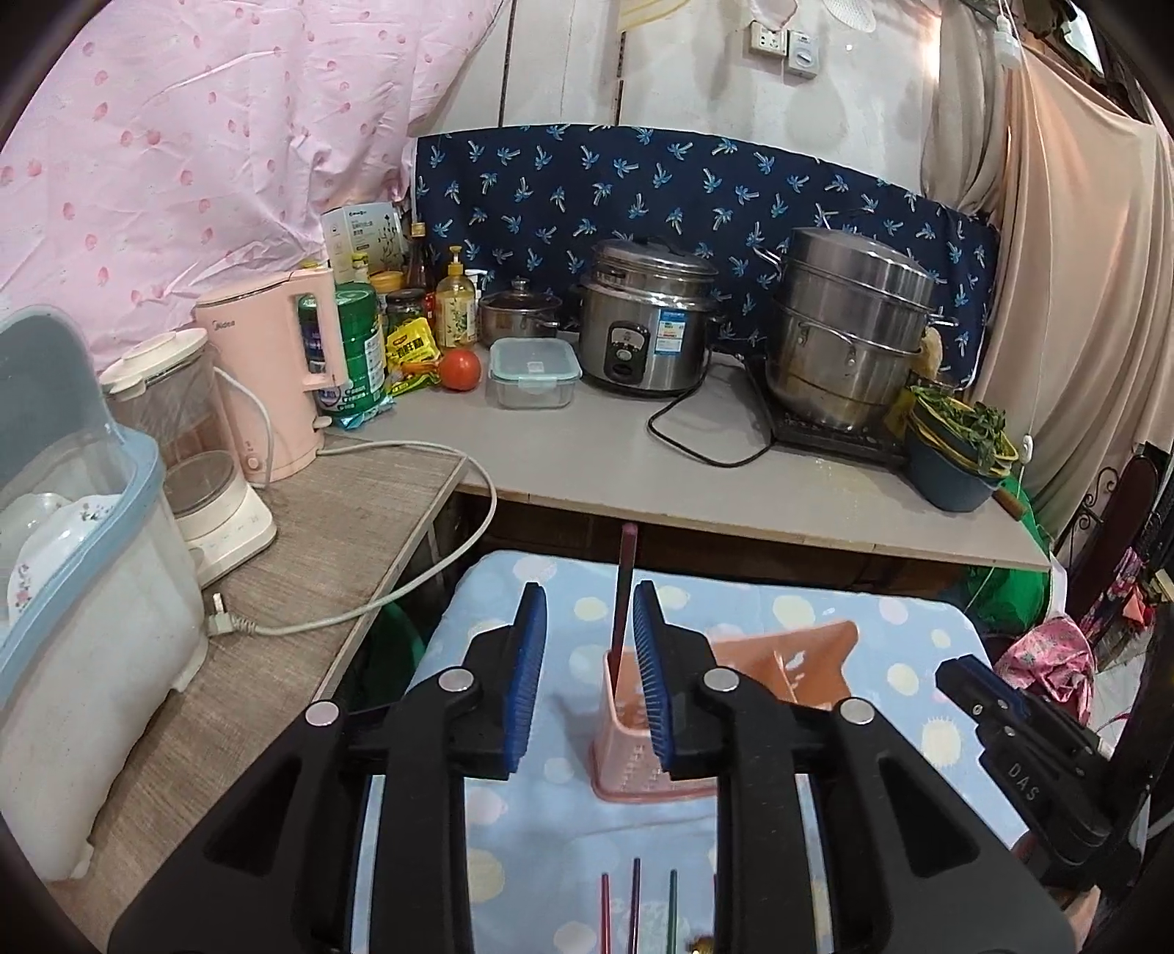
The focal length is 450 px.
If the image were cropped to keep only x < width / 2, would the pink kettle be cut out?

No

Slicing the image top to bottom at a point between the rice cooker and the pink kettle, would the pink kettle be in the left or right half?

Left

Which way should a virtual pan shift the view, right or left, so that the steel steamer pot at (852, 346) drifts toward the edge?

Left

